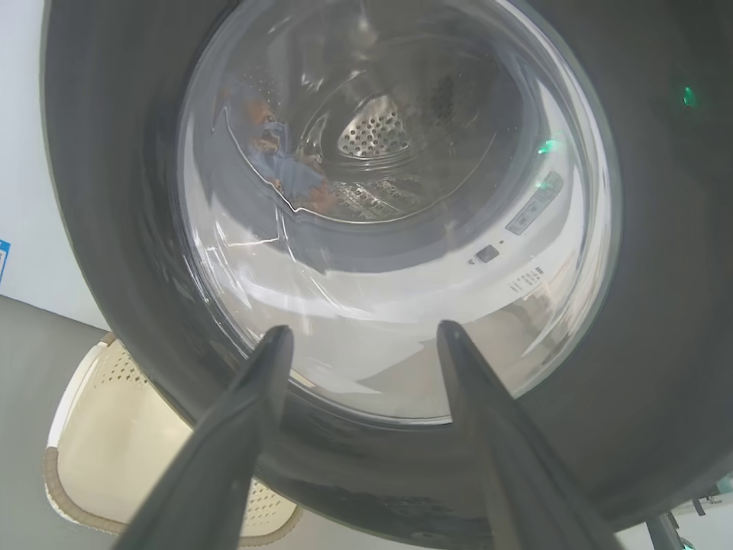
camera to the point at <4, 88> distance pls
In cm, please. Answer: The depth of the point at <4, 88> is 32.0 centimeters.
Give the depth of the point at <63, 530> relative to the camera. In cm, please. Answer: The picture puts the point at <63, 530> at a depth of 38.7 centimeters.
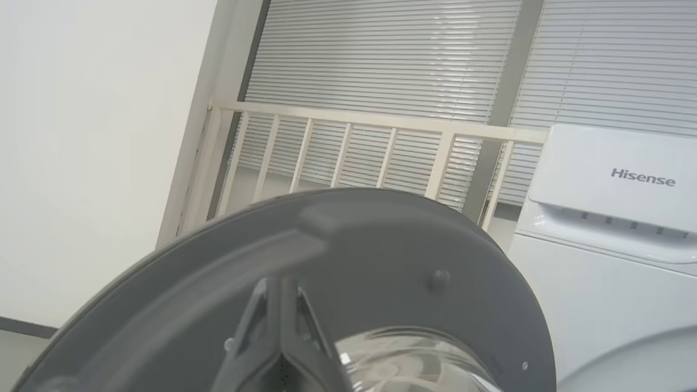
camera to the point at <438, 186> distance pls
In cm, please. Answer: The depth of the point at <438, 186> is 141.4 centimeters.
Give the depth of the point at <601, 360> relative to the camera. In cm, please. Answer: The picture puts the point at <601, 360> at a depth of 44.4 centimeters.
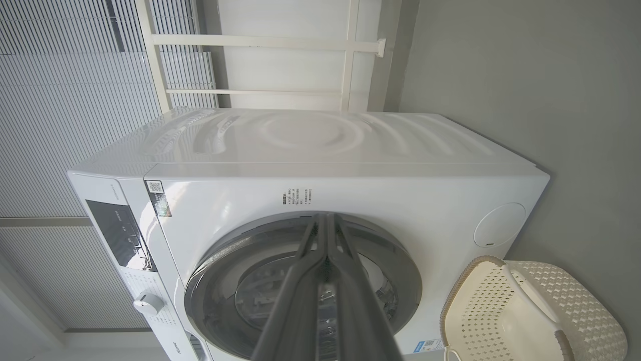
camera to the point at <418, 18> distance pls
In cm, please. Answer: The depth of the point at <418, 18> is 97.5 centimeters.
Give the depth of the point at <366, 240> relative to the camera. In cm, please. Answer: The picture puts the point at <366, 240> at a depth of 43.2 centimeters.
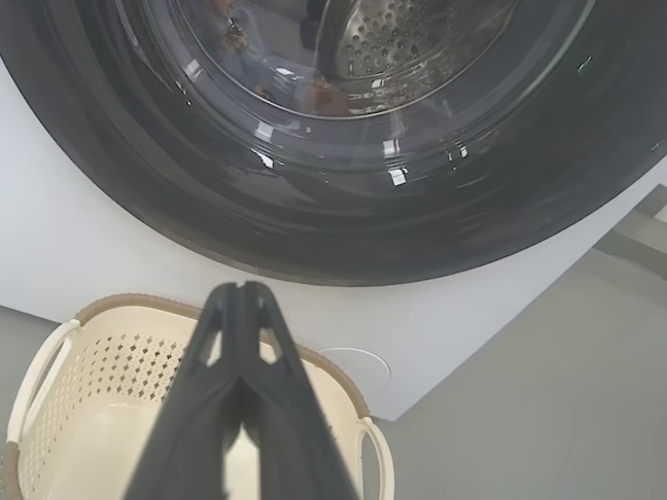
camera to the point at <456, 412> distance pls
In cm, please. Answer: The depth of the point at <456, 412> is 82.0 centimeters.
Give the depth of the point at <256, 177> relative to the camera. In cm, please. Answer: The picture puts the point at <256, 177> at a depth of 42.0 centimeters.
